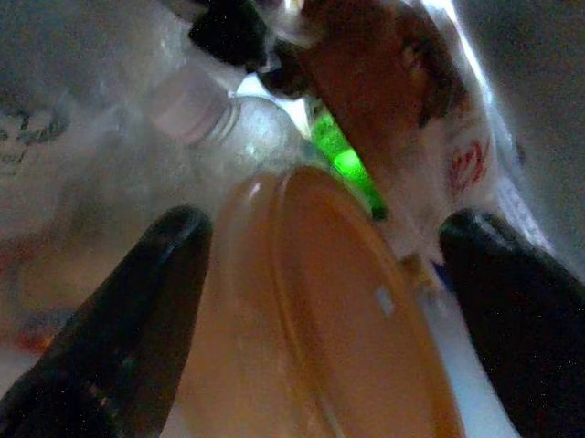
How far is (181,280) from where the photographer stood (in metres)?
0.08

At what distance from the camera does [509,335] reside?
0.07m

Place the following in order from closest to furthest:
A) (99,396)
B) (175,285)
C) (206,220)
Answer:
(99,396) < (175,285) < (206,220)

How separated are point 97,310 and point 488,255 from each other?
7.6 cm

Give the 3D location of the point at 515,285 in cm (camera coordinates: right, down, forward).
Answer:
(4.1, 1.3, 6.9)

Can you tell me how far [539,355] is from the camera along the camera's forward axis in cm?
6.4

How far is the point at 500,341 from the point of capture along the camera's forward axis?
75mm

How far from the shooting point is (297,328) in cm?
10.3

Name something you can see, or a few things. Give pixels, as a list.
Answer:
- amber lidded tub (320, 319)
- pale cap (196, 114)
- green packet (343, 160)

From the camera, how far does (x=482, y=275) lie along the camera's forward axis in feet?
0.26

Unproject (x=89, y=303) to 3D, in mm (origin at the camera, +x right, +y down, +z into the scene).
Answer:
(-34, 15, 62)

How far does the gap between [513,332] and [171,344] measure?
67 millimetres

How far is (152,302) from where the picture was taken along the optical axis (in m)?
0.06

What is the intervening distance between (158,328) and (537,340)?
0.07 m

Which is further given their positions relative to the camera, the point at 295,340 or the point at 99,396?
the point at 295,340

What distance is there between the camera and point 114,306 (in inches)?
2.38

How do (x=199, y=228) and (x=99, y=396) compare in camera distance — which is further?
(x=199, y=228)
